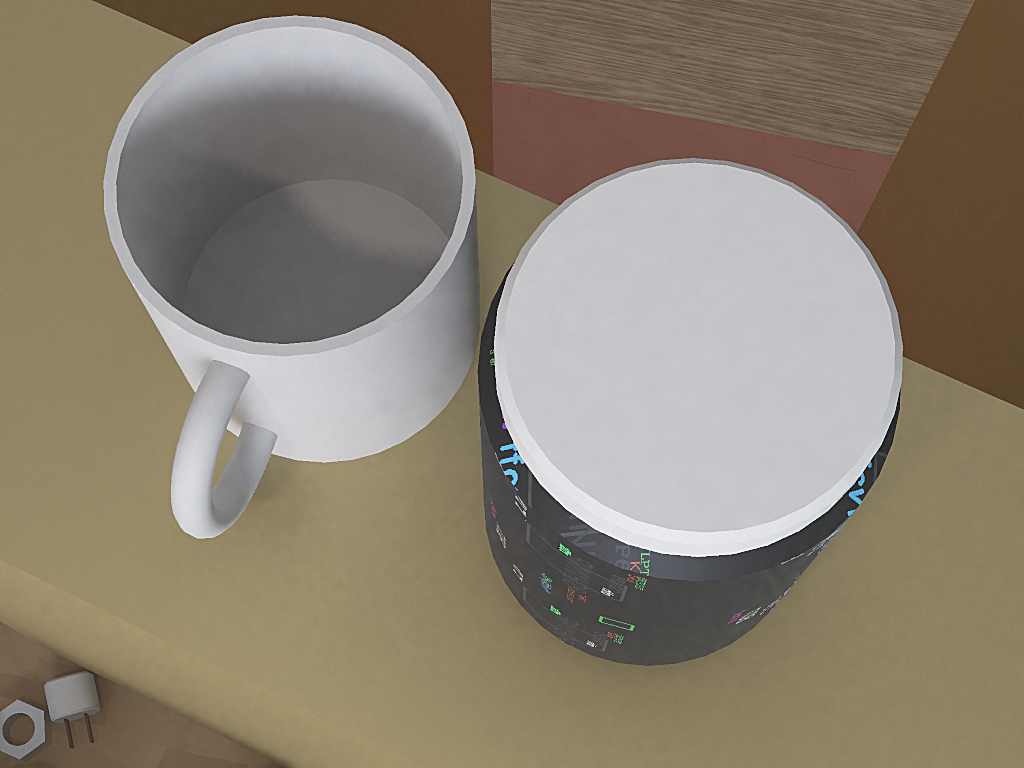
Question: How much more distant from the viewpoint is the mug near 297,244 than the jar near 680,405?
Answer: Estimated 0.160 m.

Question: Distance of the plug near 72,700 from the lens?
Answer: Roughly 1.056 m.

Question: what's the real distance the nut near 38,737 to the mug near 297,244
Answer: Best guess: 0.659 m.

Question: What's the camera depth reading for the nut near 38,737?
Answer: About 1.056 m from the camera.

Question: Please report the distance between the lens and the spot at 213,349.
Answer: Estimated at 0.398 m.

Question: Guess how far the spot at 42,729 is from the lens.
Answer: The depth is 1.058 m.

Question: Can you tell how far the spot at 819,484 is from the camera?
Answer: 0.332 m, roughly.

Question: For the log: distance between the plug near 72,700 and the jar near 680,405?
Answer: Around 0.805 m.

